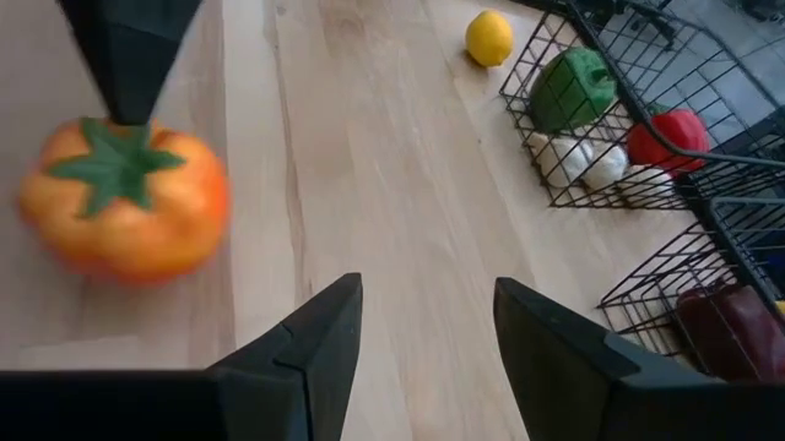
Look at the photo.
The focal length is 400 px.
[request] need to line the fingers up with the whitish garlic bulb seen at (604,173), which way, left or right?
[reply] right
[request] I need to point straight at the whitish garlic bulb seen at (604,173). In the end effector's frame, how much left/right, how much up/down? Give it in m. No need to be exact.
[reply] right 0.20m / down 0.04m
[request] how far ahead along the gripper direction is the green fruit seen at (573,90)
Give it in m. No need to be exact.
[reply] 0.33m
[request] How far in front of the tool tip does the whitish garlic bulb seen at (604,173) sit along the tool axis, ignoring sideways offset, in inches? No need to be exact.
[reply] 11in
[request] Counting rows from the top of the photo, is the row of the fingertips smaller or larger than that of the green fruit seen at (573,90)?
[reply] larger
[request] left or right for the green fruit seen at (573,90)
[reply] right
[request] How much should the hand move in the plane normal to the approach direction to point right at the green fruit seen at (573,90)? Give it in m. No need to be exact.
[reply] right 0.17m / up 0.04m
